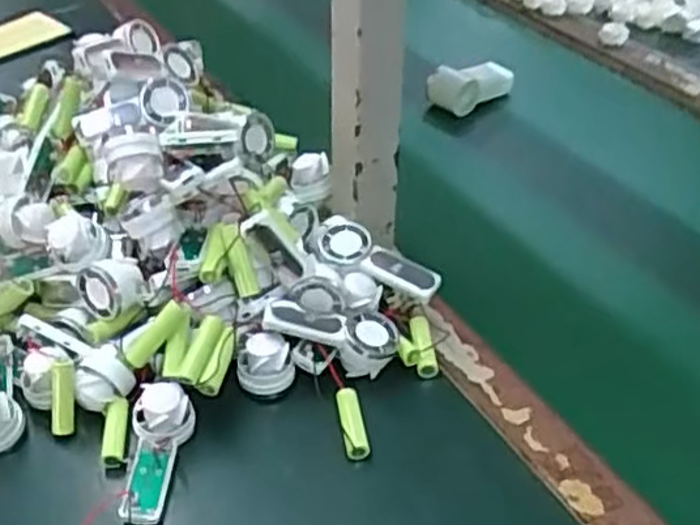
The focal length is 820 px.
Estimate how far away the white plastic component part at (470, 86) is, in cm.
85.9
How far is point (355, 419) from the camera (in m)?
0.53
